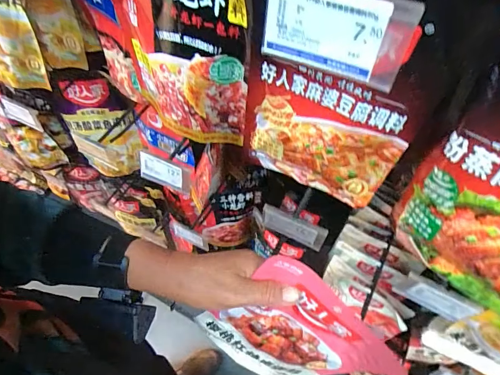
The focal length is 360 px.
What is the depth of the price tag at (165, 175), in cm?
48.7
